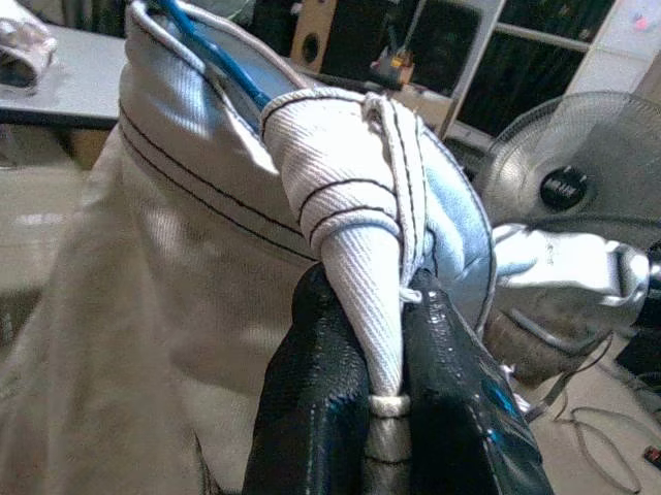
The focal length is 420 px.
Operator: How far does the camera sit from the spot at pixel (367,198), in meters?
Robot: It's roughly 0.071 m from the lens.
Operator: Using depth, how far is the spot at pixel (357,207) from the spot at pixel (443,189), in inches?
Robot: Straight line: 1.2 in.
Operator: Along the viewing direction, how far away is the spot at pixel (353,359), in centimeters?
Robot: 6.3 cm.
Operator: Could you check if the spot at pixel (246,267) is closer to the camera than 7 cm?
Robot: nope
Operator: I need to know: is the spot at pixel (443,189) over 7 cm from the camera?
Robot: yep
